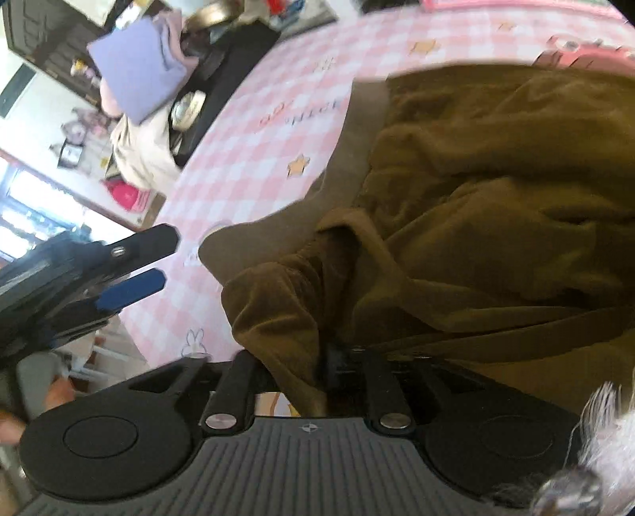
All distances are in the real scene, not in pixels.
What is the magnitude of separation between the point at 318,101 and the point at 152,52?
39.0cm

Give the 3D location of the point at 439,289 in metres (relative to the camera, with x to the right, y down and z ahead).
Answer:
(0.060, 0.011, 0.125)

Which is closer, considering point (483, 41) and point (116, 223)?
point (483, 41)

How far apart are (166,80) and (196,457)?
58.3cm

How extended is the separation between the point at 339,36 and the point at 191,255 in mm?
381

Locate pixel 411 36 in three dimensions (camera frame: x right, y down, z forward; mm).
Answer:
(125, -273, 261)

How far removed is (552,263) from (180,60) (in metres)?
0.583

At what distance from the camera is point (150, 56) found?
0.398 metres

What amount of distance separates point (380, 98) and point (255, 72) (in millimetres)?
364

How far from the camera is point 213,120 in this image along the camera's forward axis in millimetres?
466

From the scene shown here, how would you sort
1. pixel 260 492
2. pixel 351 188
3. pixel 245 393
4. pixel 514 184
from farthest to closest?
pixel 351 188 > pixel 514 184 > pixel 245 393 > pixel 260 492

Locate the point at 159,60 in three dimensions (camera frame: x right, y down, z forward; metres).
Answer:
(-0.271, -0.374, 0.398)

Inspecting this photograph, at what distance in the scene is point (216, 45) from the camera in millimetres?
487

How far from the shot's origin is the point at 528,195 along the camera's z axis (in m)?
0.120

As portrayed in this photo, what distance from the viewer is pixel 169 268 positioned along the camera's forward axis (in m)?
0.314

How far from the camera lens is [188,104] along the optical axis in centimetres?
43.6

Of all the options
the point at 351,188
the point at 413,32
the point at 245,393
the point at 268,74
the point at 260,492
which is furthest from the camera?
the point at 268,74

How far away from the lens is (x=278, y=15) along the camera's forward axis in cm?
43.7

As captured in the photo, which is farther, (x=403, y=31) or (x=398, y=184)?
(x=403, y=31)

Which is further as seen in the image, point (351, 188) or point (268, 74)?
point (268, 74)

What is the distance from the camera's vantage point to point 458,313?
11.4cm

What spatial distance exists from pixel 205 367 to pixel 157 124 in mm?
569

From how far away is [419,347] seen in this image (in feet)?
0.380
